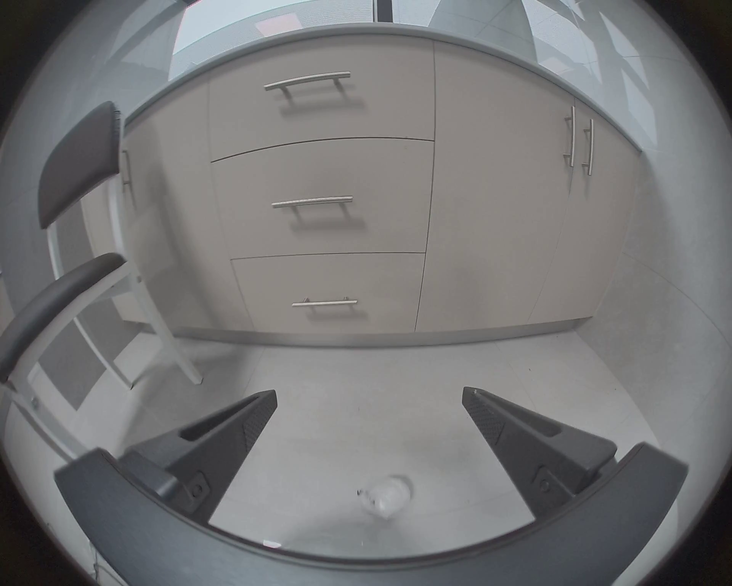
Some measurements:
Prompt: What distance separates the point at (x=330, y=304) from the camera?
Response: About 0.45m.

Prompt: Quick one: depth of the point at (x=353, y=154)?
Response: About 0.31m.

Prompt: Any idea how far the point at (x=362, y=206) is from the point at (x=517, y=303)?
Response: About 0.49m.

